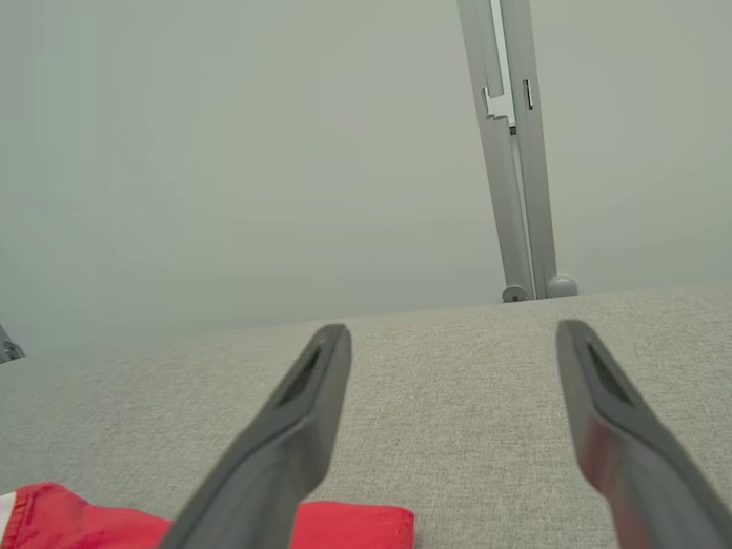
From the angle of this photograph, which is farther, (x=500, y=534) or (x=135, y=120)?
(x=135, y=120)

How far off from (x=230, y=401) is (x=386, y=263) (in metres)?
0.404

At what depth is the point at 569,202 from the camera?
643mm

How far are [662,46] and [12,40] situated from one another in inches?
33.02

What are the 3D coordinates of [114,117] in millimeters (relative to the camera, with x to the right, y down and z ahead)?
(-347, -218, 776)

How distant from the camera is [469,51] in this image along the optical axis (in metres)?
0.601

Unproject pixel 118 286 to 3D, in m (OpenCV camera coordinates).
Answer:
(-0.411, 0.022, 0.923)

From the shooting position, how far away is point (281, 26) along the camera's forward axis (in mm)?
653

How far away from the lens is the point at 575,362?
0.089 meters

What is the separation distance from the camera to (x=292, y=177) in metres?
0.737

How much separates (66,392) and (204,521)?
1.585 ft

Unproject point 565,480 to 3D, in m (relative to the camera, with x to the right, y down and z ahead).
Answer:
(0.094, 0.098, 0.233)

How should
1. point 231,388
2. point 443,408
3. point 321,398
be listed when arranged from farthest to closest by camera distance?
point 231,388 → point 443,408 → point 321,398

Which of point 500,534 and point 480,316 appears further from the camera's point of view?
point 480,316

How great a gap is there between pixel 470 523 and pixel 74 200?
838mm

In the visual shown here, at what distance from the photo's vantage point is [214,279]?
0.855 m

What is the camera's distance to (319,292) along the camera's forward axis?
0.809 m

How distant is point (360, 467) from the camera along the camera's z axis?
281mm

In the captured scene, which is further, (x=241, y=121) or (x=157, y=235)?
(x=157, y=235)

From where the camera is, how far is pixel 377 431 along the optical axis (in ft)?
0.997

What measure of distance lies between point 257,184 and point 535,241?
1.295 ft

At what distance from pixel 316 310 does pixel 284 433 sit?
74.4 cm

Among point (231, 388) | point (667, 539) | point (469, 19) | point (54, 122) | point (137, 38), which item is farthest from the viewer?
point (54, 122)
